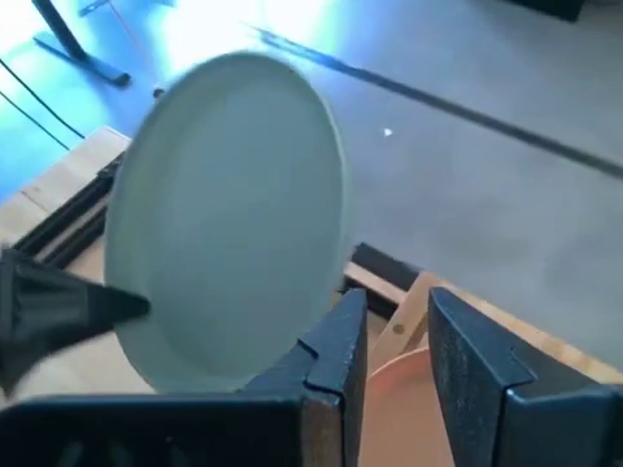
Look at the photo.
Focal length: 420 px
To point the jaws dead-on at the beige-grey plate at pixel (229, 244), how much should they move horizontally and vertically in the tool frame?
8.6 cm to the left and 3.5 cm down.
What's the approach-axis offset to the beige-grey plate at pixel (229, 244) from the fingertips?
Roughly 12.8 cm.
